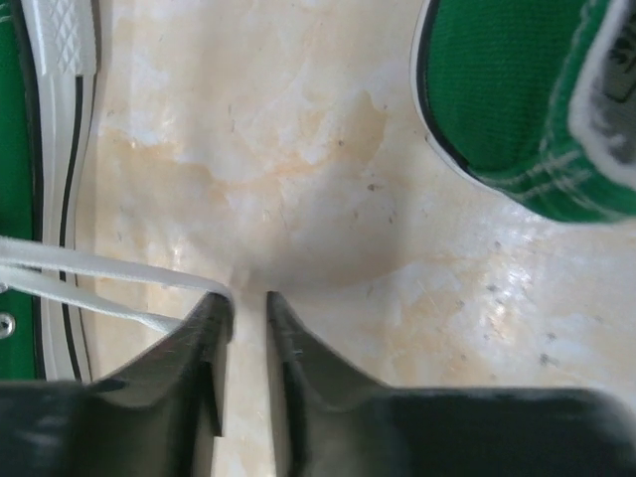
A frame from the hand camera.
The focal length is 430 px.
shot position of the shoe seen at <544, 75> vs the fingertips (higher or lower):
Higher.
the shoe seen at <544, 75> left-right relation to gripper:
Right.
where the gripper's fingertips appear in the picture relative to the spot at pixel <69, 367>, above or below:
Above.
